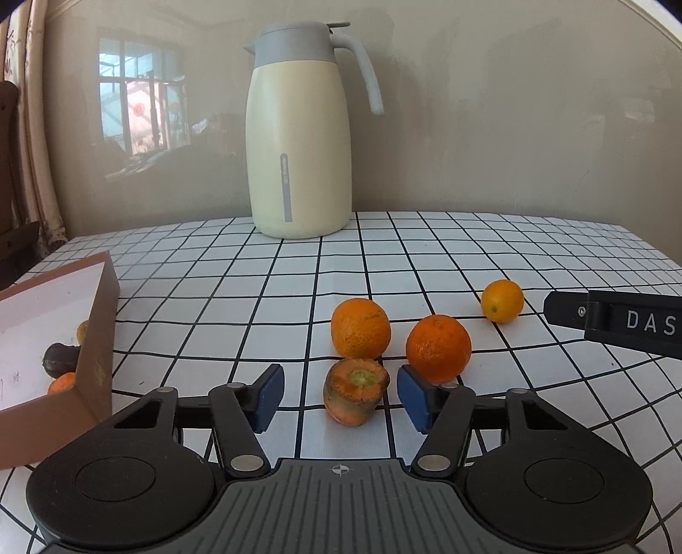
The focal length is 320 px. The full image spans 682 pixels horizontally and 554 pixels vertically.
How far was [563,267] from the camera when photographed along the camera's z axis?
306 millimetres

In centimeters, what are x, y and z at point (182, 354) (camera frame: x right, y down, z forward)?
(-11.3, 4.2, 20.4)

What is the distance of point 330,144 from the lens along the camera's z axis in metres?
0.335

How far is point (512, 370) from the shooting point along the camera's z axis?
0.599 feet

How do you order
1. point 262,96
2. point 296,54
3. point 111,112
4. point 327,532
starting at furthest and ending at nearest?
point 111,112 → point 262,96 → point 296,54 → point 327,532

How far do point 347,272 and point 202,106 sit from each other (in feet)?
1.224

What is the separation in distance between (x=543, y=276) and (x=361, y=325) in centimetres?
23.3

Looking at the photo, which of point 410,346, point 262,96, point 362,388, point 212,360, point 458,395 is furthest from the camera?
point 262,96

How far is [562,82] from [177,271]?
2.186 ft

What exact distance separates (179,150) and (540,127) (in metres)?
0.613

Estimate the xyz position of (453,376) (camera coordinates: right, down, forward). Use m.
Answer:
(0.065, 0.047, 0.172)

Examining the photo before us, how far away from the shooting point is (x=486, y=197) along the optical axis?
1.571ft

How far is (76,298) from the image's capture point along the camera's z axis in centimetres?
25.2

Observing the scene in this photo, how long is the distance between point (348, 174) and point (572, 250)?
1.046ft

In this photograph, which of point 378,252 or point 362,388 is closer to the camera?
point 362,388

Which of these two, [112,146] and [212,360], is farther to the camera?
[112,146]

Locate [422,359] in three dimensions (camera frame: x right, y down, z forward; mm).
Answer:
(45, 36, 170)

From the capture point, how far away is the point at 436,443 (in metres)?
0.067

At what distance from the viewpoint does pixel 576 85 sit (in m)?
0.359

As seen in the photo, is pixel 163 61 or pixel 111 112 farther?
pixel 111 112

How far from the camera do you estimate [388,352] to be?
0.205 metres

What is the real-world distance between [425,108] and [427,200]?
0.149 meters

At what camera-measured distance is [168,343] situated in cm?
21.4
